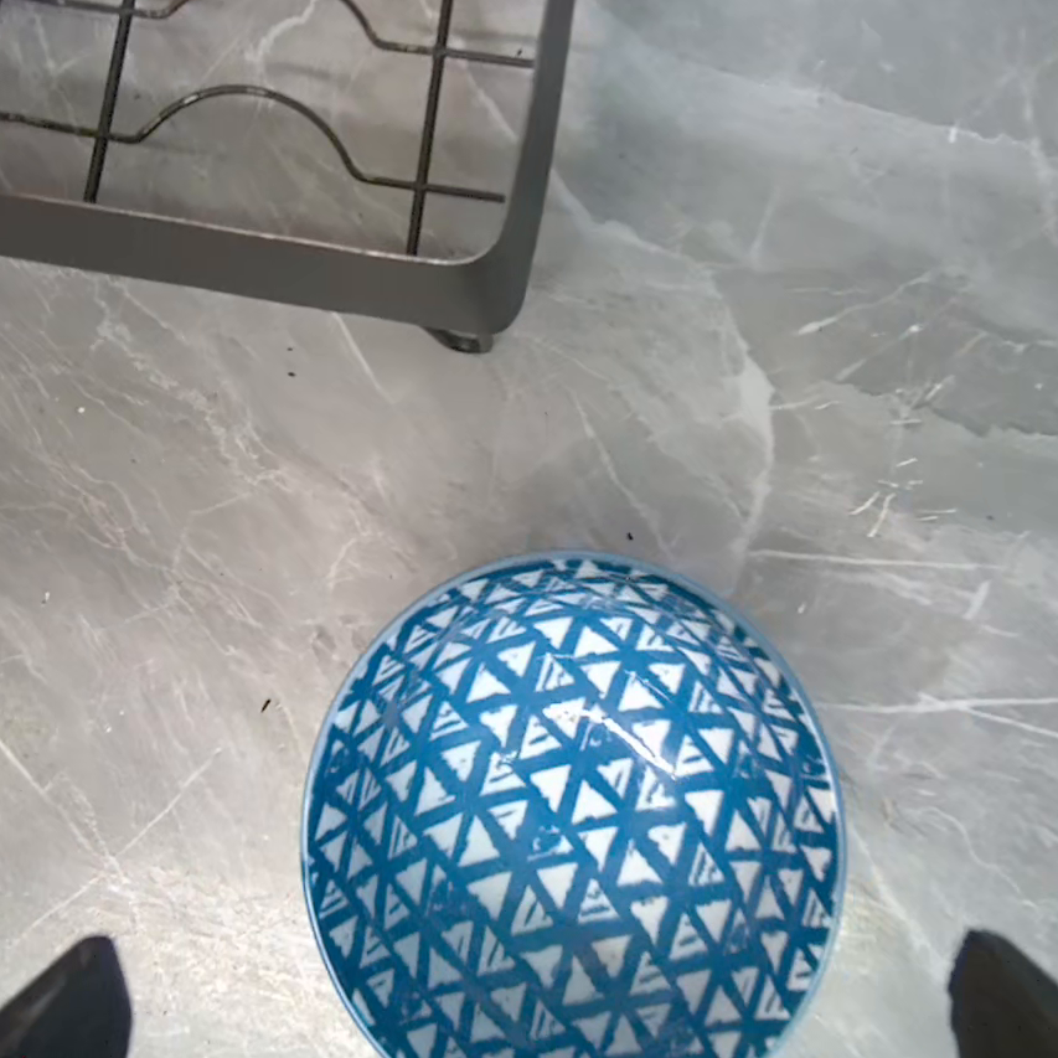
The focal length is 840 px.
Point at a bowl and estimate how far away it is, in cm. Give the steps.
Location: (569, 811)
Endpoints: (303, 846), (841, 846)
Apparent span = 841 - 303 = 538 px
True span ≈ 11.6 cm
Depth = focal length × true span / apparent span = 840 × 11.6 / 538 = 18.1 cm
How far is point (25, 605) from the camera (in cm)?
24.6
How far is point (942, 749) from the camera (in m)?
0.233
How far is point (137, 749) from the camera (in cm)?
24.2
